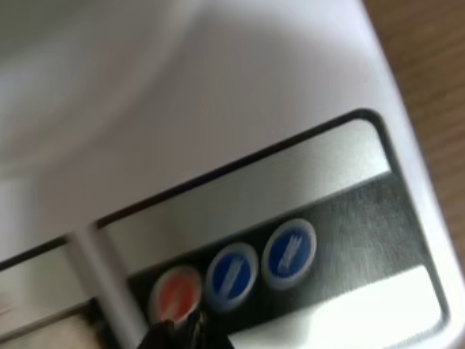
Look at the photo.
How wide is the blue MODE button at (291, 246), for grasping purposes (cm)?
About 1.1 centimetres

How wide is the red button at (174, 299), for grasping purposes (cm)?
About 1.1 centimetres

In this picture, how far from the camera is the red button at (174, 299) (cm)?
About 10.6 centimetres

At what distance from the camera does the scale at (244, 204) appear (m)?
About 0.101 metres

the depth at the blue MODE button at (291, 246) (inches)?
About 4.0 inches

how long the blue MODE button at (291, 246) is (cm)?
About 1.8 centimetres

